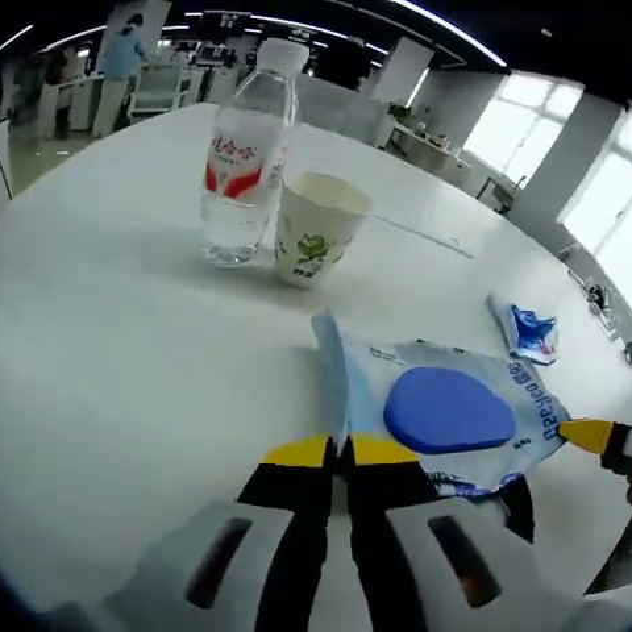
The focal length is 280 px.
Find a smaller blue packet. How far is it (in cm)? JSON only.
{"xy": [528, 331], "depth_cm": 32.5}
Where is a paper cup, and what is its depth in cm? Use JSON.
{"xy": [317, 228], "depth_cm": 18.6}
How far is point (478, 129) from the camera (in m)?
3.242
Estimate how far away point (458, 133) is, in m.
3.648
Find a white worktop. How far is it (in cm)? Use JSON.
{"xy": [107, 342], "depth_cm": 13.2}
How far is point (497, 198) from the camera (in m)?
2.335
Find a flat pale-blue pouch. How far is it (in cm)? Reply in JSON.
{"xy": [365, 381], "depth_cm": 17.0}
